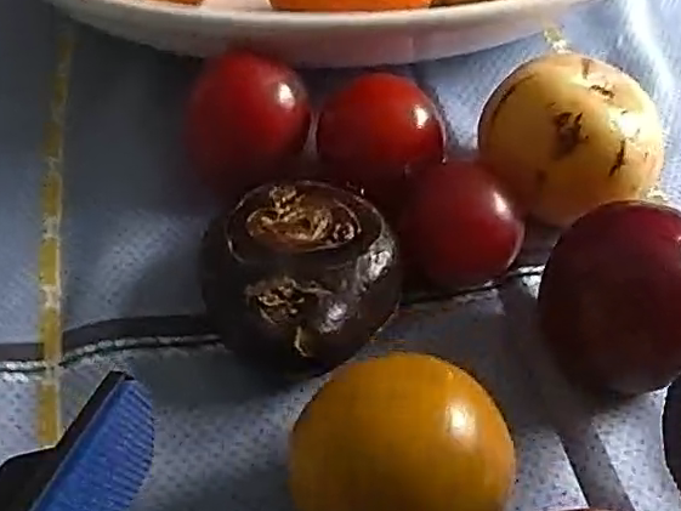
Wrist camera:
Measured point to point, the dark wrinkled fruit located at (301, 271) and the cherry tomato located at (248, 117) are 43 millimeters apart.
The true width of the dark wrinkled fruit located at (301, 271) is 42 millimeters.
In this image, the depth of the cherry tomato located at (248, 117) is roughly 167 millimeters.
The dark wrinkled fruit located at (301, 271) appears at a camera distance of 143 millimeters.
